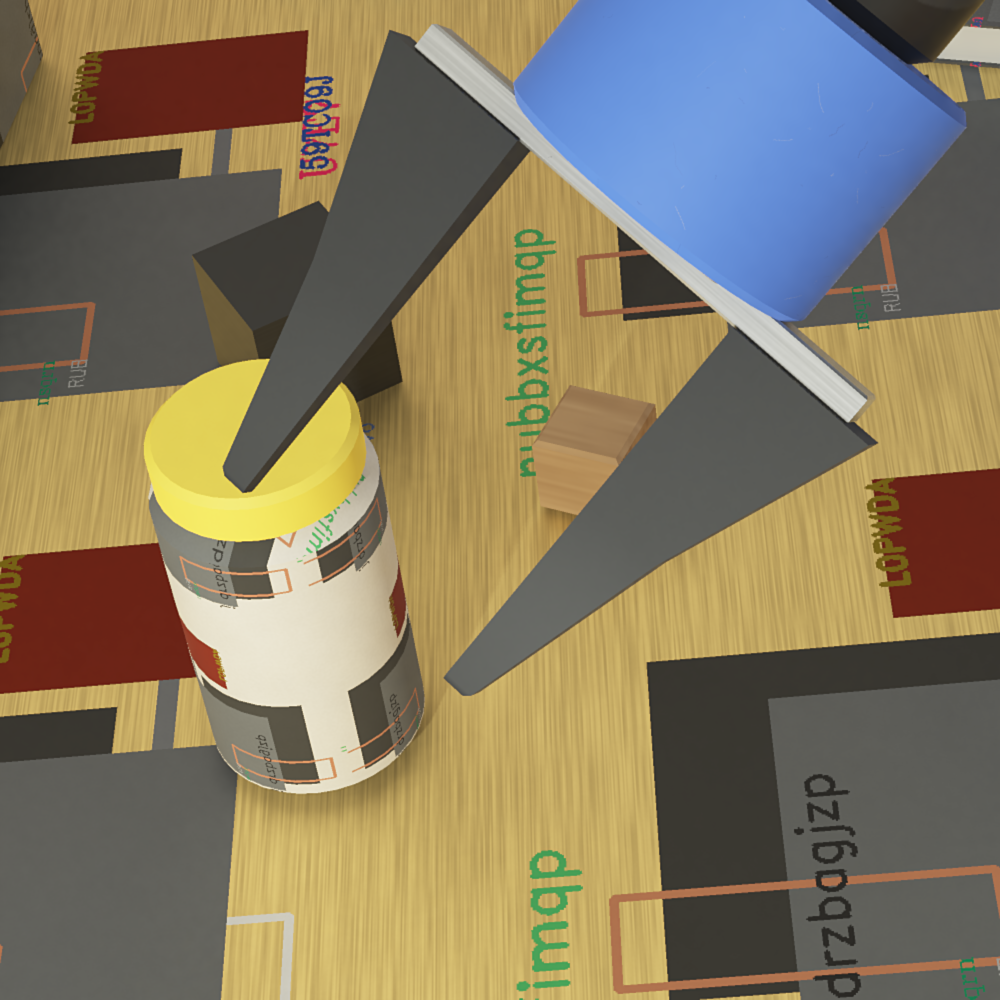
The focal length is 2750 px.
**Judging by the image, how wide do you think the jar near x=286, y=589 is? Report lengths in cm. Just the number.**
5.8

**How long is the jar near x=286, y=589 at its longest point? Report lengths in cm. Just the number.**
12.2

**Need depth of the cube near x=586, y=445 from the camera. Report lengths in cm. Just the number.**
80.3

**Depth reading at the jar near x=286, y=589? Report lengths in cm. Just the number.**
69.3

